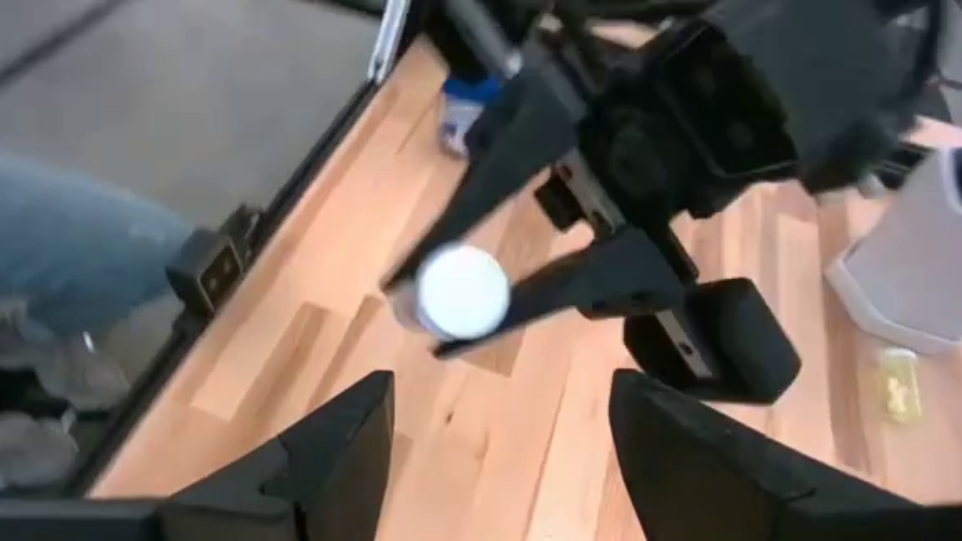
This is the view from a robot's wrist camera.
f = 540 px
gripper lateral delta to the white cap	Left: 8 millimeters
